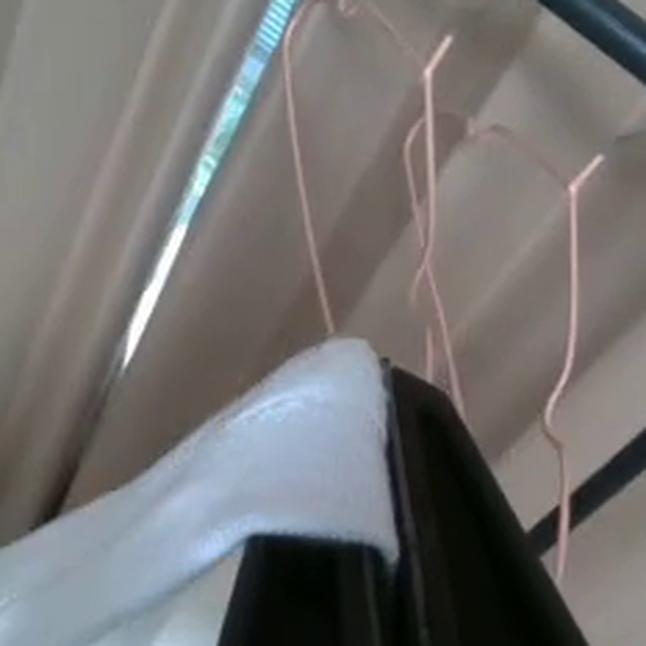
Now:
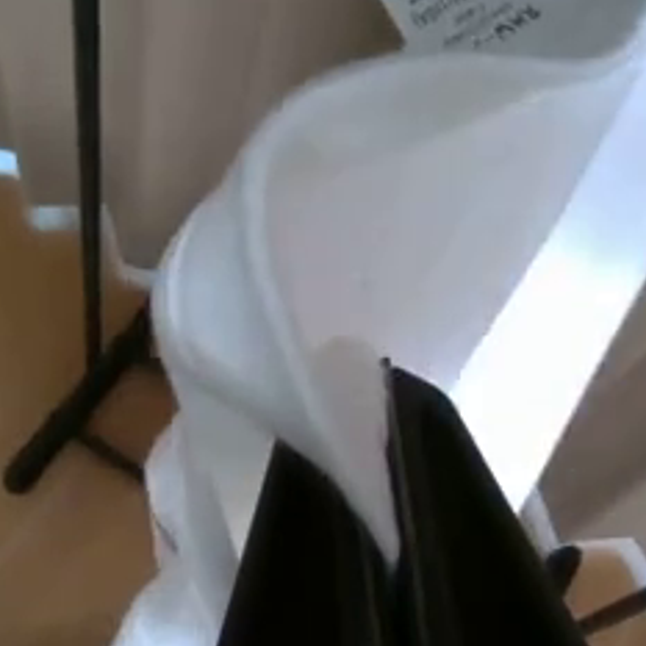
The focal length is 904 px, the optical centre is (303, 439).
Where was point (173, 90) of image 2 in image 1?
out of view
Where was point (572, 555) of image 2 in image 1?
out of view
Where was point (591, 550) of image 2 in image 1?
out of view
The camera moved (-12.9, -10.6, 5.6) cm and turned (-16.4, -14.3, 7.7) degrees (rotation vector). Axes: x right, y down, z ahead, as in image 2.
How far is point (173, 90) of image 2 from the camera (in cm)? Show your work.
Same point in image 1: out of view, so can't triangulate
Depth ~ 104.8 cm
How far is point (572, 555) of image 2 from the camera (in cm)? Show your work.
Same point in image 1: out of view, so can't triangulate
Depth ~ 135.9 cm
